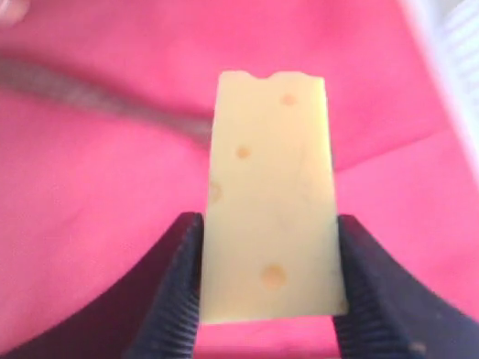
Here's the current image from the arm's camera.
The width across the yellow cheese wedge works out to 3 centimetres.
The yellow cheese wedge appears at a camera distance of 10 centimetres.
